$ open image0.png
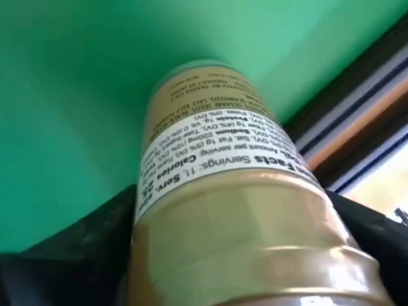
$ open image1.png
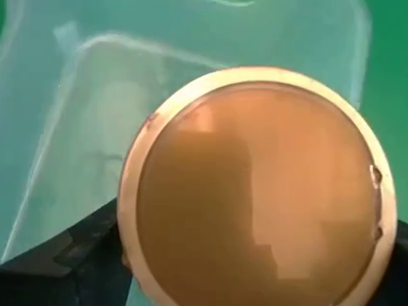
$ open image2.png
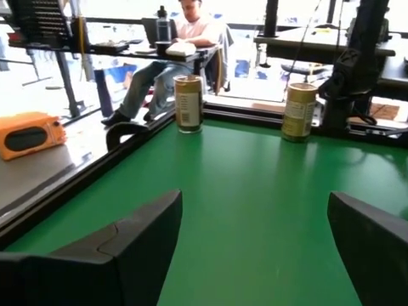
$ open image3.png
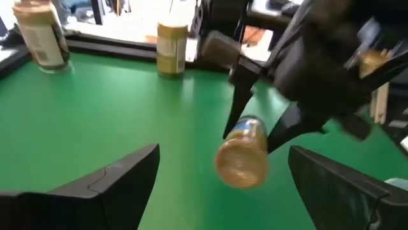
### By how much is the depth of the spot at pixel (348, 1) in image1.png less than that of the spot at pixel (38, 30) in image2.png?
1811 mm.

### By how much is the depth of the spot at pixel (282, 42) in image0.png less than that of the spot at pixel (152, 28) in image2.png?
1843 mm.

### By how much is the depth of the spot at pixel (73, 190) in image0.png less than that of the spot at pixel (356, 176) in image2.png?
272 mm.

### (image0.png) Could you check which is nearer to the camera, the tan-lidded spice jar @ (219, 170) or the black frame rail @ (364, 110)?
The tan-lidded spice jar.

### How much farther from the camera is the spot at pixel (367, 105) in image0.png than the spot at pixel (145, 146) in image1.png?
107 mm.

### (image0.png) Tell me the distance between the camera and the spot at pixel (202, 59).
141 mm.

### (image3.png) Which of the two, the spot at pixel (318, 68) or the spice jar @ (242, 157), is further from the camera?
The spice jar @ (242, 157).

